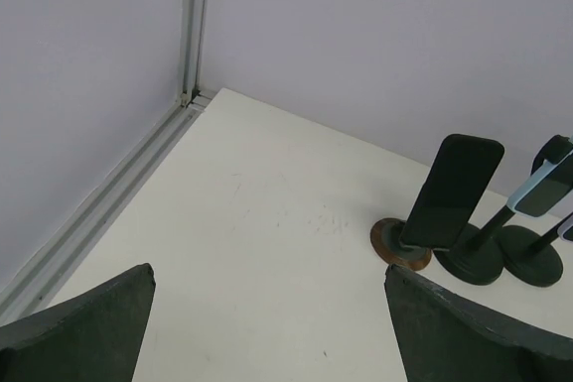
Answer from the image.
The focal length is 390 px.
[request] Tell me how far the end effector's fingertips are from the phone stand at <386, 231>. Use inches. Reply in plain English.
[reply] That's about 17.6 inches.
